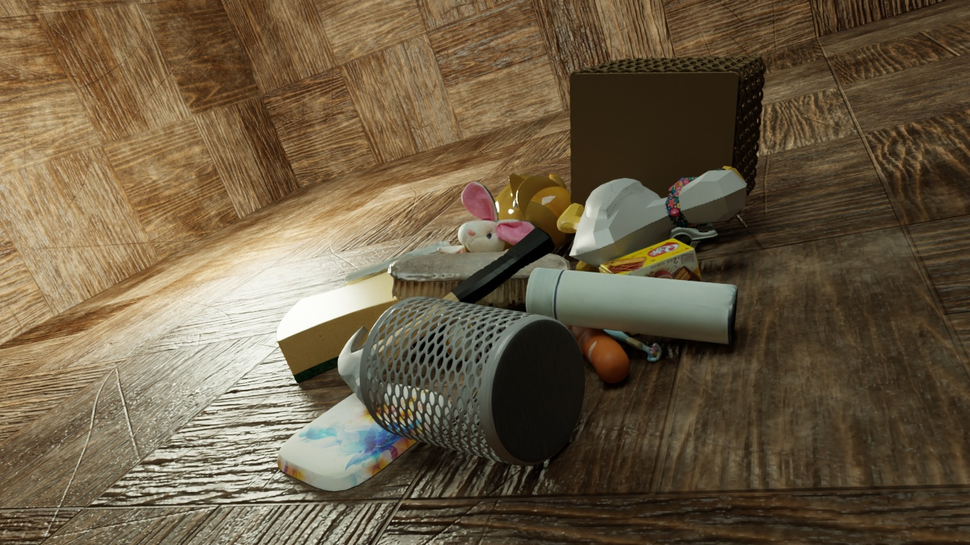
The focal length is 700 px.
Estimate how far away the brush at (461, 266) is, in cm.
103.1
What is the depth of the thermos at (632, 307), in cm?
78.9
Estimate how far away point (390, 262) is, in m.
1.28
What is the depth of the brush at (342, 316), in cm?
114.5
